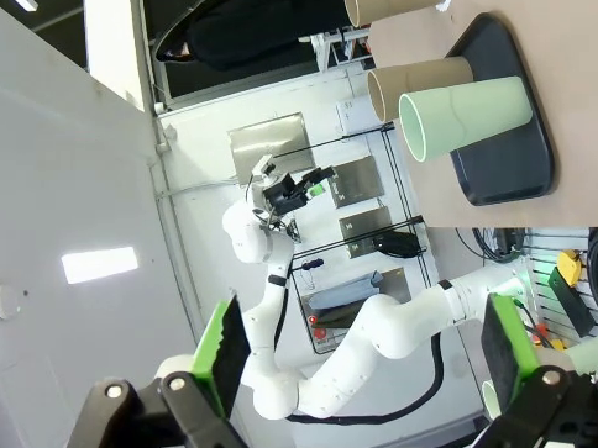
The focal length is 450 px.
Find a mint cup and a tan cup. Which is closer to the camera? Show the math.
Mint cup: at (444, 120), depth ≈ 51.1 cm
Tan cup: at (389, 83), depth ≈ 65.4 cm
Depths: 51.1 < 65.4
Answer: mint cup
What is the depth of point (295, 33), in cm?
254.5
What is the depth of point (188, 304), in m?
3.799
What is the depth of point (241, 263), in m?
4.150
